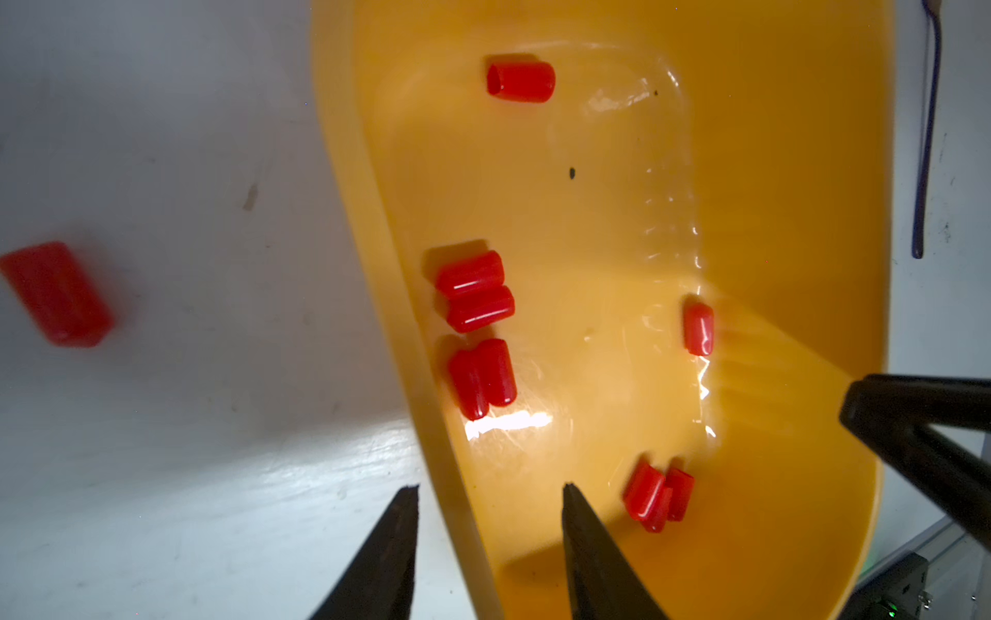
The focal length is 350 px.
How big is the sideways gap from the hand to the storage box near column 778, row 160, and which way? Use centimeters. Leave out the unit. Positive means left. -10.8
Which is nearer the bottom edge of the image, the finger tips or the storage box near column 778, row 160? the finger tips
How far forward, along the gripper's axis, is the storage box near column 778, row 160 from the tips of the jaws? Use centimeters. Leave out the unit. 7.7
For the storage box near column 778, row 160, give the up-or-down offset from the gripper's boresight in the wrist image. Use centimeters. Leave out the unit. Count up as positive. 7.4
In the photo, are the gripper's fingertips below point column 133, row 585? no
